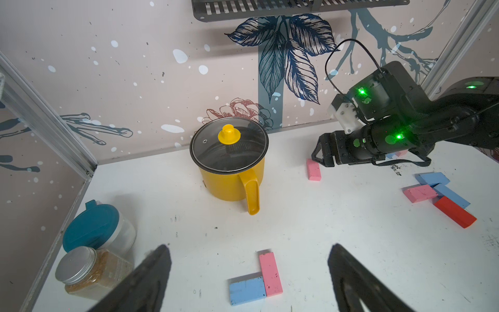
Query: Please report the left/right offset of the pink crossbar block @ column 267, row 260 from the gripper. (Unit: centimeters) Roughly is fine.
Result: right by 4
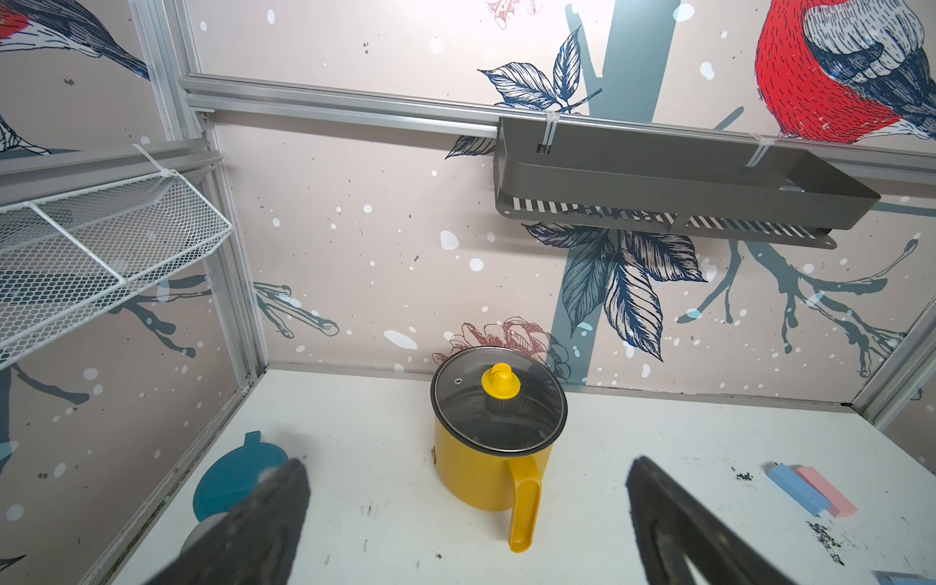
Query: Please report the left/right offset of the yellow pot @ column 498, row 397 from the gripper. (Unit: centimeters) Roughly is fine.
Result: right by 4
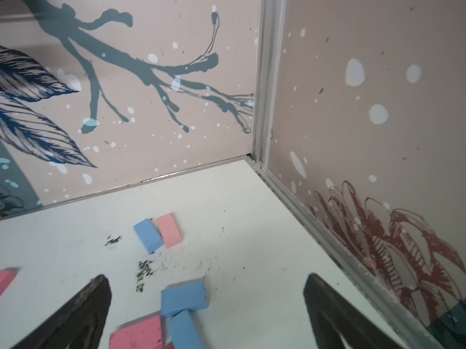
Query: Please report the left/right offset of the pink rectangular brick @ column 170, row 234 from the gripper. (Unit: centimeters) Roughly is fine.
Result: left by 7
